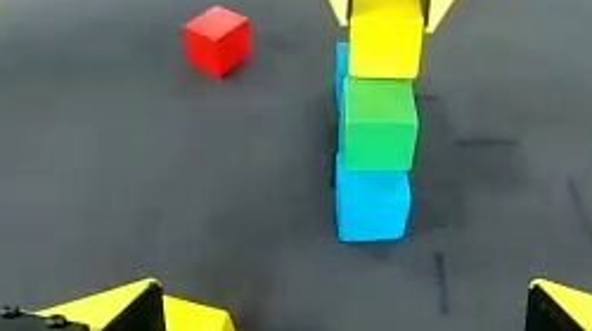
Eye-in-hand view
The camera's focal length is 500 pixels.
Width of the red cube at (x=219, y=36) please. ~4.3 cm
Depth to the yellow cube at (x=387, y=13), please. ~20.8 cm
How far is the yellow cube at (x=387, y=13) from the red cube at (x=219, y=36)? ~12.7 cm
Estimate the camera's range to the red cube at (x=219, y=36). ~29.0 cm
